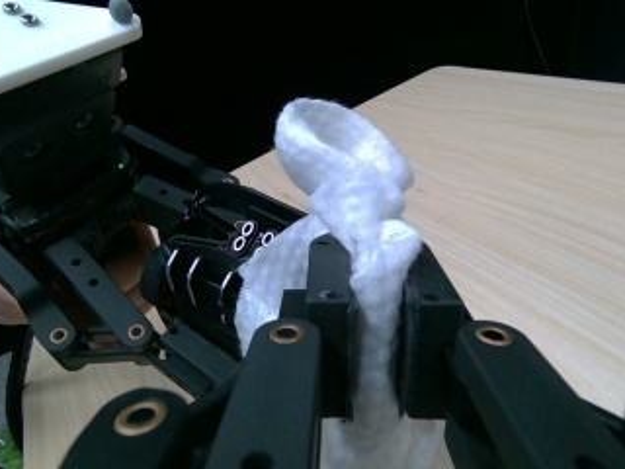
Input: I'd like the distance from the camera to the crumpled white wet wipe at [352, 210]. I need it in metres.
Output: 0.093 m
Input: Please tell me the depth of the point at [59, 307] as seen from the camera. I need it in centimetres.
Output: 13.9 cm
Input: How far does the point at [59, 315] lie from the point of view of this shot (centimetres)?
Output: 13.5 cm
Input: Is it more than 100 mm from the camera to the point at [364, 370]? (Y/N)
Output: N
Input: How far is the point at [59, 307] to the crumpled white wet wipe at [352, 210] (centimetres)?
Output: 10.6 cm
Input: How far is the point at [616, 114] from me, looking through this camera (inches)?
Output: 15.1 in
